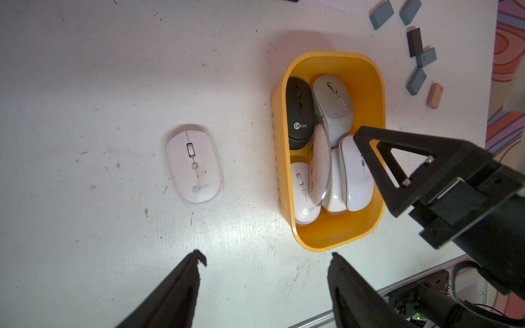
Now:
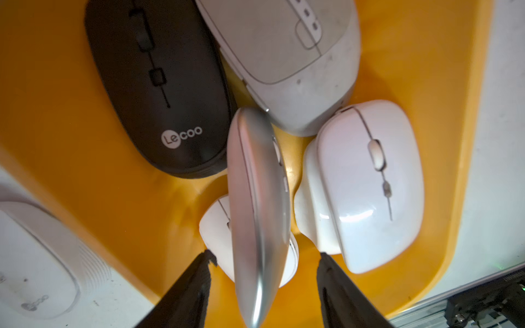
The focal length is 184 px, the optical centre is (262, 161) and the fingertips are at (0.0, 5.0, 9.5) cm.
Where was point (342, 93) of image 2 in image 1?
[347, 130]
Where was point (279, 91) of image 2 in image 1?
[333, 121]
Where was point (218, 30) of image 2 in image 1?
[319, 99]
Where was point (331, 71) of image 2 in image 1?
[347, 121]
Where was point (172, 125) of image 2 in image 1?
[299, 121]
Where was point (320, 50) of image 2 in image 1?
[346, 113]
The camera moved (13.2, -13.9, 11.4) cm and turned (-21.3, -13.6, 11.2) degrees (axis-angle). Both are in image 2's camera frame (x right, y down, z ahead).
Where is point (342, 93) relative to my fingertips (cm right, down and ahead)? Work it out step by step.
Match in image 1: (347, 130)
Lens distortion: small
Corrected for the turn = (347, 130) rotated by (21.3, 13.6, -11.2) degrees = (413, 9)
Shift in y = 9 − 93 = -84 px
Pixels from centre = 9 − 161 = -152 px
Depth = (focal length × move down − pixels from centre × move ahead) ÷ shift = (184 × (-13.9) − (-152) × 11.4) ÷ (-84) = (-2557.6 − (-1732.8)) ÷ (-84) = -824.8 ÷ (-84) = 9.8 cm
Right of the camera ≈ 4.3 cm
Down from the camera ≈ -3.4 cm
Offset = (right, down, depth) − fingertips = (4.3, -3.4, 9.8) − (0.0, 5.0, 9.5) = (4.3, -8.4, 0.3) cm
Between the fingers? no
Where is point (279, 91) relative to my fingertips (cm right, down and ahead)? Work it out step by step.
Match in image 1: (333, 121)
Lens distortion: small
Corrected for the turn = (333, 121) rotated by (21.3, 13.6, -11.2) degrees = (391, 1)
Shift in x = 391 − 279 = 112 px
Pixels from centre = 391 − 262 = 129 px
Depth = (focal length × move right − pixels from centre × move ahead) ÷ shift = (184 × 13.2 − 129 × 11.4) ÷ 112 = (2428.8 − 1470.6) ÷ 112 = 958.2 ÷ 112 = 8.6 cm
Right of the camera ≈ 0.8 cm
Down from the camera ≈ -3.0 cm
Offset = (right, down, depth) − fingertips = (0.8, -3.0, 8.6) − (0.0, 5.0, 9.5) = (0.8, -8.0, -0.9) cm
Between the fingers? no
